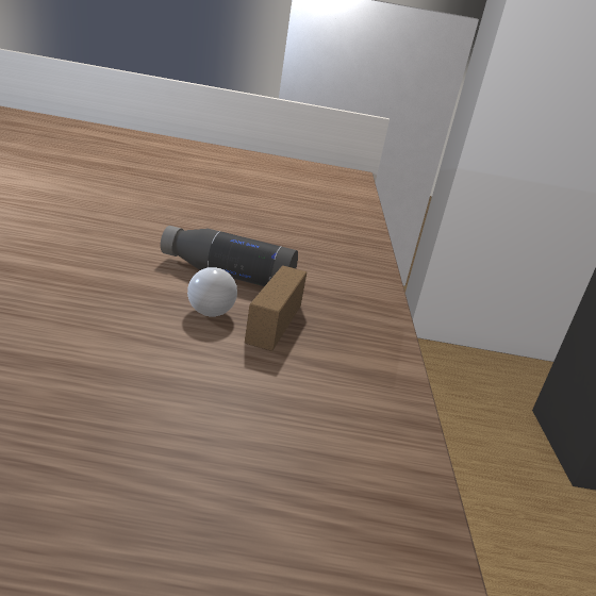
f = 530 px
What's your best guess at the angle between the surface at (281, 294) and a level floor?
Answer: 1°
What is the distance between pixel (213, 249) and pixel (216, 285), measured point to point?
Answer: 0.089 m
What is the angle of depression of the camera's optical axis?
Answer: 26°
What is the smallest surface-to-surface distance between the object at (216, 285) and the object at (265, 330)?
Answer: 0.023 m
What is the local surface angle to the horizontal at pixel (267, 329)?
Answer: 90°
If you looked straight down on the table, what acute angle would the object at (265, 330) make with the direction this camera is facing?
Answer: 11°
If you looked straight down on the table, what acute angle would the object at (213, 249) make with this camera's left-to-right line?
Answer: 15°
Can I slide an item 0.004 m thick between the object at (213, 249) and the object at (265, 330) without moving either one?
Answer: Yes
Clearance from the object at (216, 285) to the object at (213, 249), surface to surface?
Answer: 0.043 m
